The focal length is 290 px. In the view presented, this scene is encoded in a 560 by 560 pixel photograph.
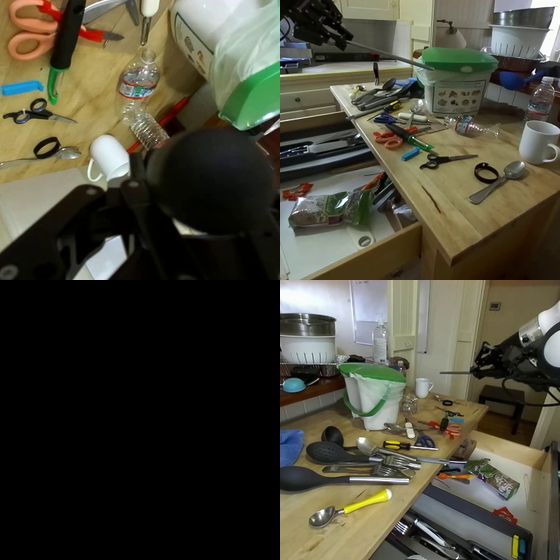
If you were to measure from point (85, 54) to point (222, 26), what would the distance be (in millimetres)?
206

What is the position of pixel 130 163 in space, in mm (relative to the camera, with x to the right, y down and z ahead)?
(-5, 12, 153)

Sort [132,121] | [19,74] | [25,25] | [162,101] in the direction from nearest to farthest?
1. [25,25]
2. [19,74]
3. [132,121]
4. [162,101]

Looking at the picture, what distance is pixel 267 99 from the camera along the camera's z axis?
1.460 ft

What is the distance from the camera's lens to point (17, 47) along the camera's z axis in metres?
0.353

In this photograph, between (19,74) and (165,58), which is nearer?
(19,74)

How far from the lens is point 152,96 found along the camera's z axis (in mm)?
707

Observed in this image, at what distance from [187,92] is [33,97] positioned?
495mm

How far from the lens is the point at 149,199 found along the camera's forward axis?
0.110 metres

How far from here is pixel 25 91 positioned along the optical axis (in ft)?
1.357

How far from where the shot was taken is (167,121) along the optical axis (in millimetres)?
891

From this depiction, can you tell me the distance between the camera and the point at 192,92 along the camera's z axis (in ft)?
2.794

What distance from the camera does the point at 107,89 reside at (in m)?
0.563

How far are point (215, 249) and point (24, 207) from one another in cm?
156.5

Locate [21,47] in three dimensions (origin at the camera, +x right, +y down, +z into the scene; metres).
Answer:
(-0.154, -0.120, 0.359)

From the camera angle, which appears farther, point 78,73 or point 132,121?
point 132,121

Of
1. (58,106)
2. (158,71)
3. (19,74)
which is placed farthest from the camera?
(158,71)

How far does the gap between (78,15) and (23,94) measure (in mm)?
157

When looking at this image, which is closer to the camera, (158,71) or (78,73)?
(78,73)

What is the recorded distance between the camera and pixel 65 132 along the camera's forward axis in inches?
23.20

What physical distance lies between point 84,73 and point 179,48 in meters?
0.194

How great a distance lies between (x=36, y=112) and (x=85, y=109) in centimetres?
12.0

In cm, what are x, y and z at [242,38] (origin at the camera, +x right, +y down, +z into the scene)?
(13.6, -13.5, 39.5)
